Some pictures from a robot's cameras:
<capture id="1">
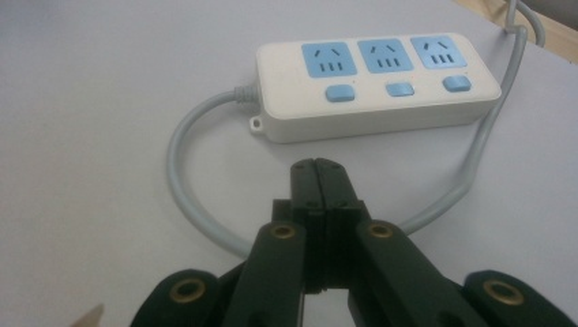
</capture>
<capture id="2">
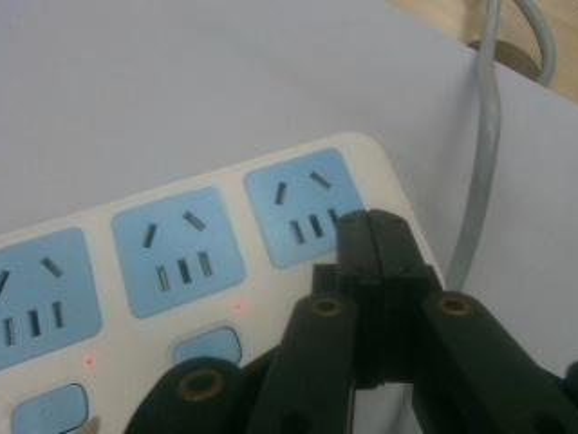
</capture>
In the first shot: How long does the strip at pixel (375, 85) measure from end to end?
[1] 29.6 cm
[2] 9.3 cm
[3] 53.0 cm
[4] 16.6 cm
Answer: [4]
